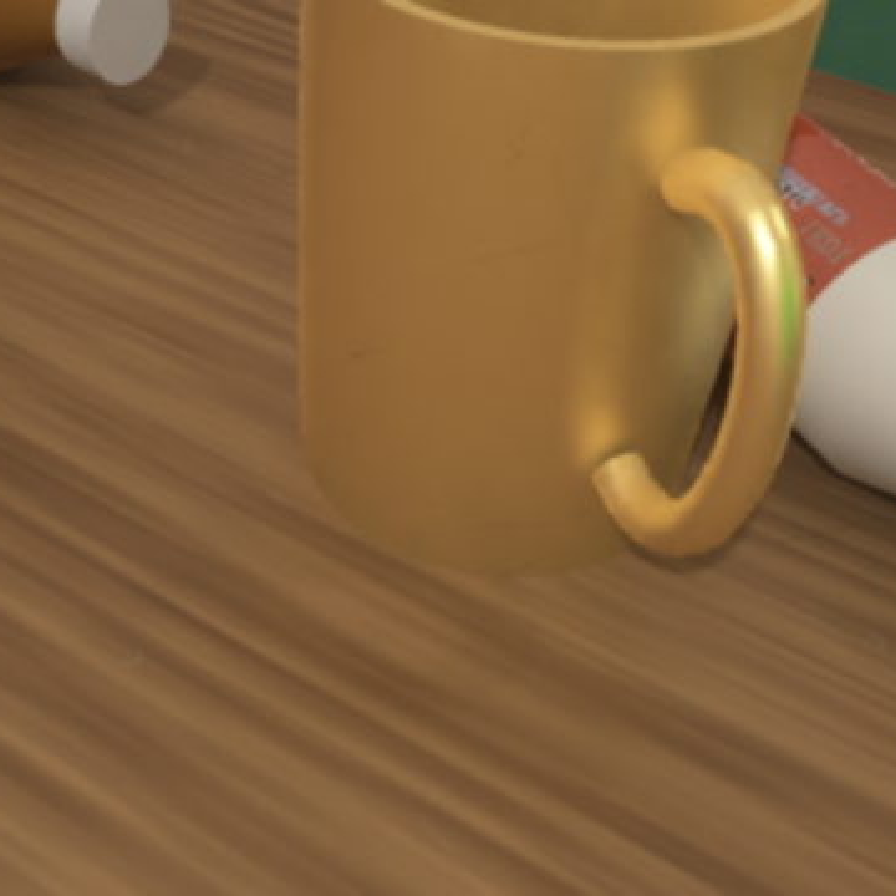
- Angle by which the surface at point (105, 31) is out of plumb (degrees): 0
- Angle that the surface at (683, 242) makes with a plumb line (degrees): 0
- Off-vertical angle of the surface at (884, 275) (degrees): 61
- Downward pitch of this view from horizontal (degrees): 41
